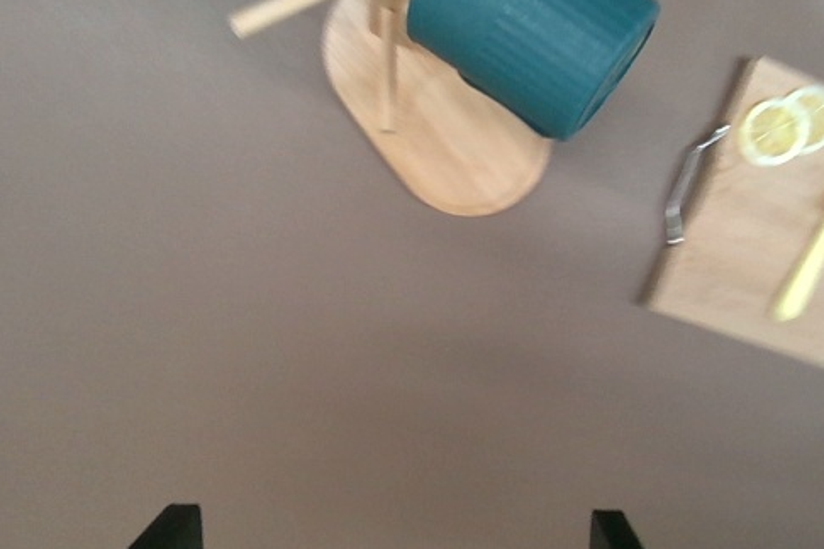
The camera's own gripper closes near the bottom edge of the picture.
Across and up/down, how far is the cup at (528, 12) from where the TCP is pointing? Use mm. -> 49 millimeters right, 177 millimeters up.
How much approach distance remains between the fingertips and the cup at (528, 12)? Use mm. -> Approx. 141 millimeters.
